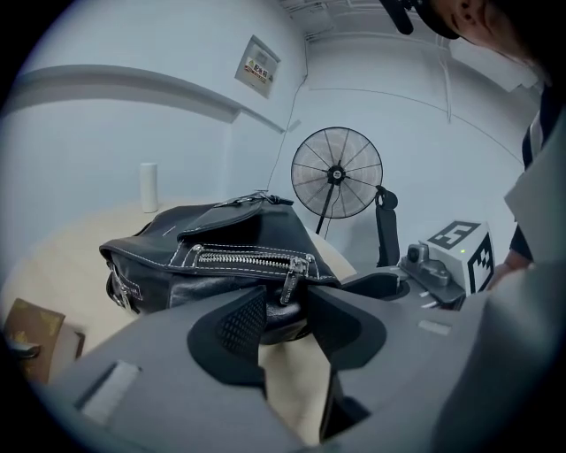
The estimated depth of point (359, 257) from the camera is 1389 mm.
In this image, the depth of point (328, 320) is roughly 69 mm.
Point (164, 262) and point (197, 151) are 1182 mm apart.
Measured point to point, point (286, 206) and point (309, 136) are 1012 mm apart.
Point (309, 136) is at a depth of 956 mm.
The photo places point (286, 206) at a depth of 227 mm.
